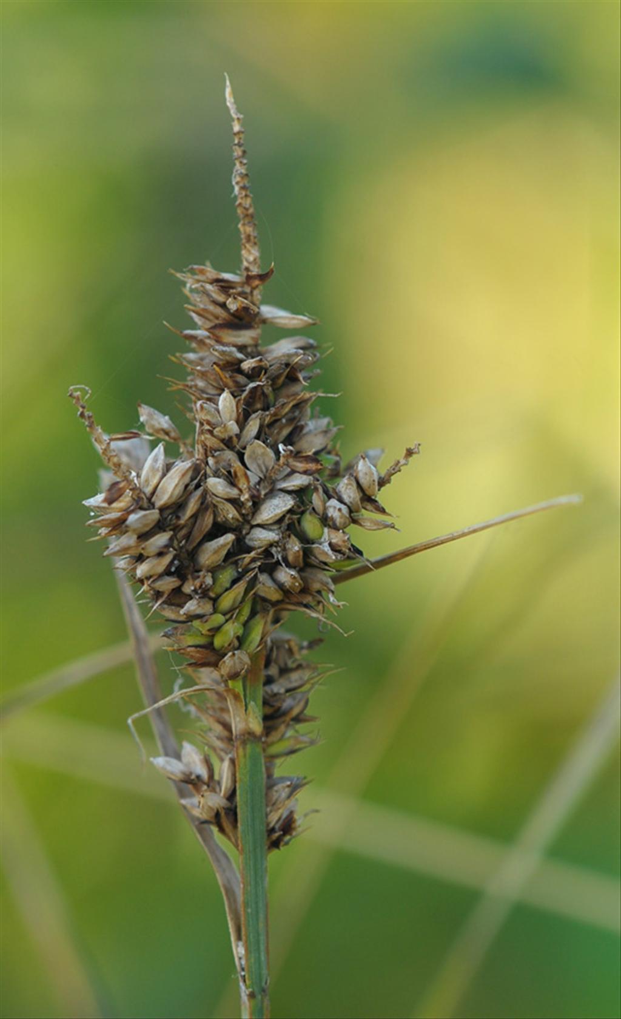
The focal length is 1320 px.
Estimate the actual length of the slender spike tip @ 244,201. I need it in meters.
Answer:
close to 0.015 m
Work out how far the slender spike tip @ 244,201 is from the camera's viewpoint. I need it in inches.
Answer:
It's about 3.3 in away.
